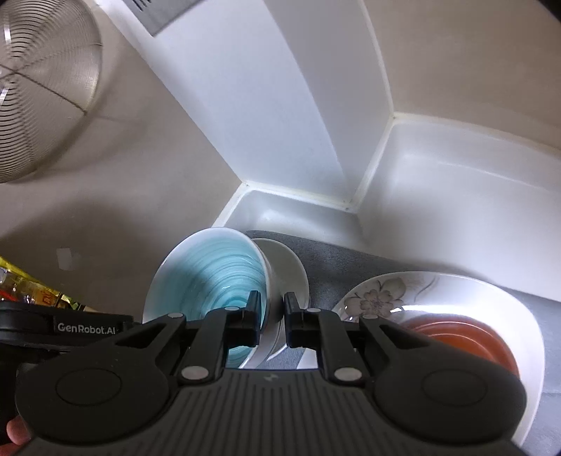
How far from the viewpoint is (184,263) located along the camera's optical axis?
7.68 inches

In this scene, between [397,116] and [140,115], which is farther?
[397,116]

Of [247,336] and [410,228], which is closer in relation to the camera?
[247,336]

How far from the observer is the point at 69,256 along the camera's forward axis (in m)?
0.19

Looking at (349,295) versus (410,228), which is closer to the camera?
(349,295)

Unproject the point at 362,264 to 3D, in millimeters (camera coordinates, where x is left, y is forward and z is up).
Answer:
(-86, 247, -28)

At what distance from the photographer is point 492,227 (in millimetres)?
208

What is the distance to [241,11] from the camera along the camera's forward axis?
0.12 m

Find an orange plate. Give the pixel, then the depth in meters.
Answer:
(466, 337), 0.158 meters

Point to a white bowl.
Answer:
(288, 267)

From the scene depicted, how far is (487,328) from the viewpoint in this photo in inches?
5.88

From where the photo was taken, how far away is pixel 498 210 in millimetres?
212

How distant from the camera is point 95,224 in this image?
0.21 m

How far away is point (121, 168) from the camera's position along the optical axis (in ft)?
0.70

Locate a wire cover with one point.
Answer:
(42,84)

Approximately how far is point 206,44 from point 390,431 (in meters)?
0.23

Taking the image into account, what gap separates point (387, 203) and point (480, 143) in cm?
14.9

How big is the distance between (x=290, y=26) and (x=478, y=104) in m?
0.23

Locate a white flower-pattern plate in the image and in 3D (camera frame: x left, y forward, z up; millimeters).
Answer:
(456, 298), at (-151, 177, -52)

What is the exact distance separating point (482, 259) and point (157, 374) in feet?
0.91

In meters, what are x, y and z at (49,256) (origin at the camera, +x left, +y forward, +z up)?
(0.203, 0.175, -0.019)
